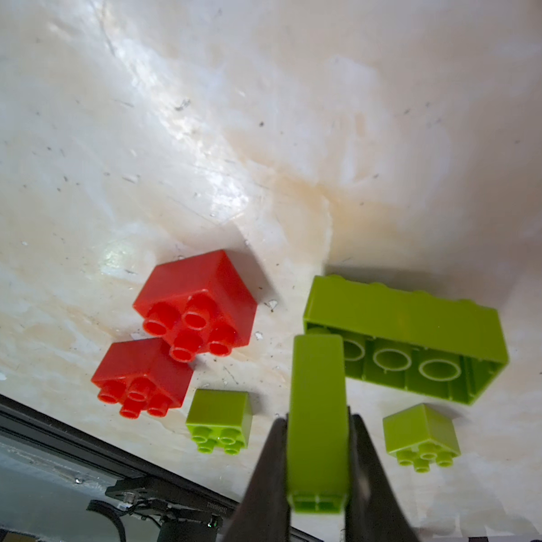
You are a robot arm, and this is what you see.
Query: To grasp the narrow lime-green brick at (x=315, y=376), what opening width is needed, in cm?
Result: 1.5 cm
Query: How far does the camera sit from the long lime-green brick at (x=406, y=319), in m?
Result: 0.102 m
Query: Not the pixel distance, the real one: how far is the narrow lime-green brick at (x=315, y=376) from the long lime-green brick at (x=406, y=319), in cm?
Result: 3.7 cm
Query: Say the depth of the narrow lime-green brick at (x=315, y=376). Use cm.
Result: 8.6 cm
